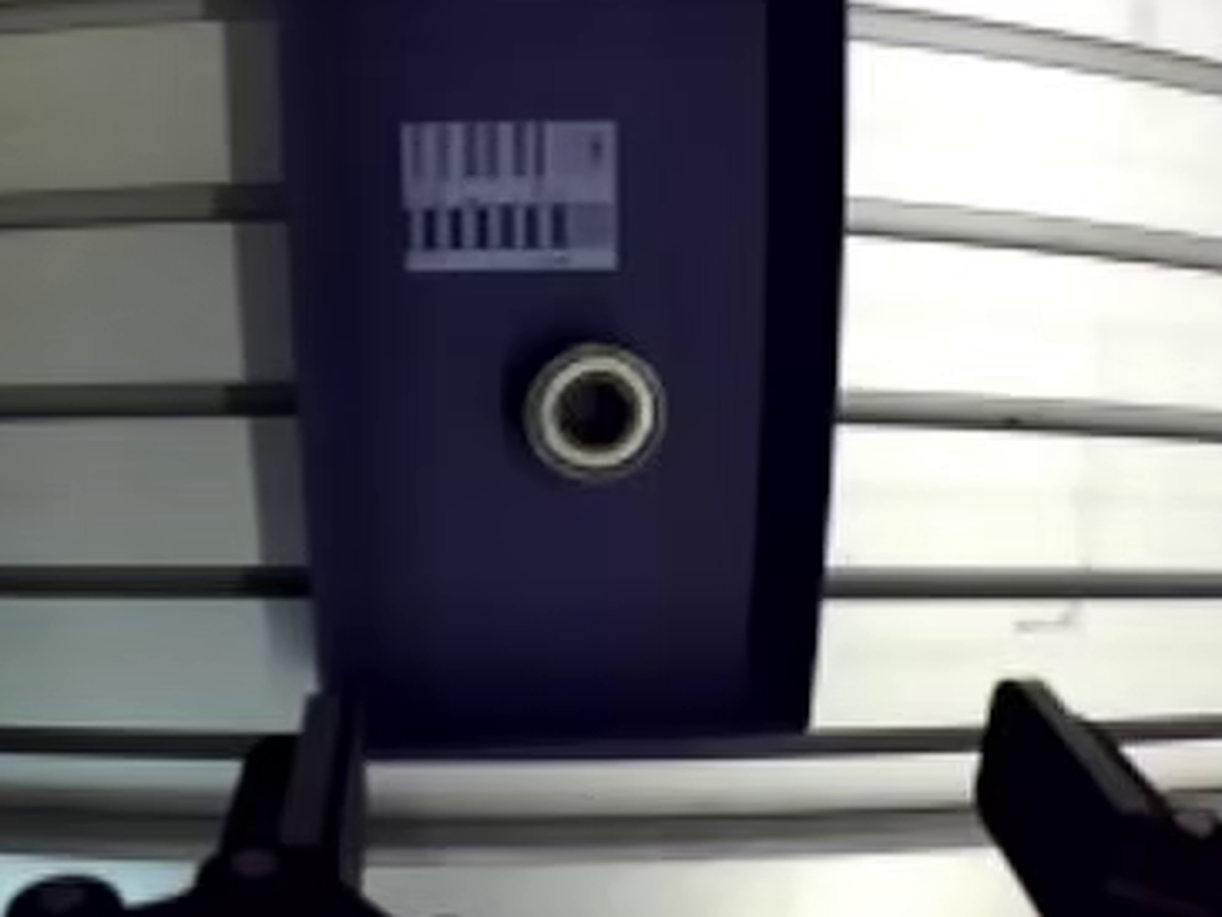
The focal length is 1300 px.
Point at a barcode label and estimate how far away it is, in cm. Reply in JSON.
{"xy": [508, 196], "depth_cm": 29.6}
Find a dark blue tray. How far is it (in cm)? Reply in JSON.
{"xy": [411, 602], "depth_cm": 33.5}
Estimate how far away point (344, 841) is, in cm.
13.6
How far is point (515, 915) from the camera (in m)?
0.371
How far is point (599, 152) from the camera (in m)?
0.292
